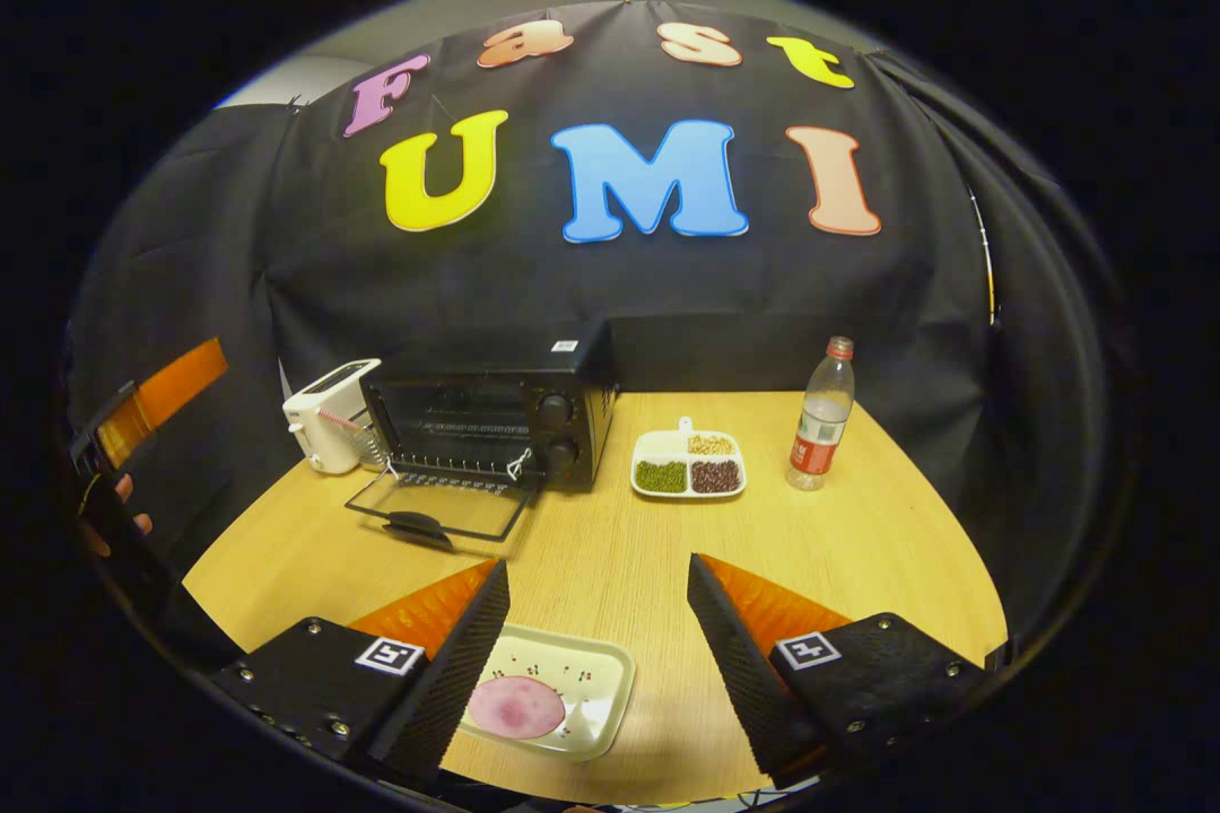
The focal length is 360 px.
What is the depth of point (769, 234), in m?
0.488
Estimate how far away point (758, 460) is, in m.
0.485
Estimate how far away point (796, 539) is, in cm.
33.9
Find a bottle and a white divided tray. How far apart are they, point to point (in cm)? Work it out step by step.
Bottle: at (829, 387), depth ~ 34.6 cm
White divided tray: at (663, 447), depth ~ 52.8 cm
Difference in the image plane ~ 18.7 cm
Depth difference = 52.8 - 34.6 = 18.2 cm
Distance = sqrt(difference in the image plane**2 + depth difference**2) = sqrt(18.7**2 + 18.2**2) = 26.1 cm
